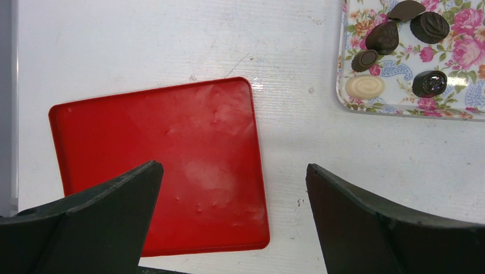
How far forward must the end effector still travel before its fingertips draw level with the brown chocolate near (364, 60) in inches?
I'd say 5.7 inches.
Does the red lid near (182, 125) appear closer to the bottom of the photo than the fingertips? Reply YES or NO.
NO.
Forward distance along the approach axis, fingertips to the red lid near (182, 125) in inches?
Looks like 4.7 inches.
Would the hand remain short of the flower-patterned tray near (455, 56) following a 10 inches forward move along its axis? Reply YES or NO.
NO
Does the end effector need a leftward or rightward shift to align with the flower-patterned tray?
Should be right.
